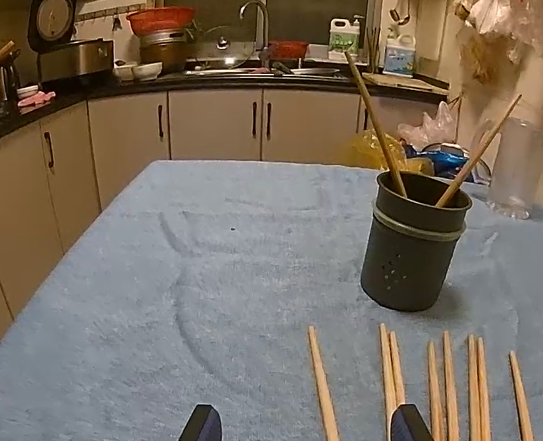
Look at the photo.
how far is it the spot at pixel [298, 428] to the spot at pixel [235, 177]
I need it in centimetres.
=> Approx. 43.8 cm.
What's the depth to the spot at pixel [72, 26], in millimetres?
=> Approx. 1552 mm.
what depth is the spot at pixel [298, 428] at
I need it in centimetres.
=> Approx. 21.5 cm.
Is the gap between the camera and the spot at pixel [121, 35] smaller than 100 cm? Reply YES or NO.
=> NO.
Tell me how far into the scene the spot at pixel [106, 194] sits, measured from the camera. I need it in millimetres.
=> Approx. 1683 mm.
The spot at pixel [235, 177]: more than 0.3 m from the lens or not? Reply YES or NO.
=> YES.
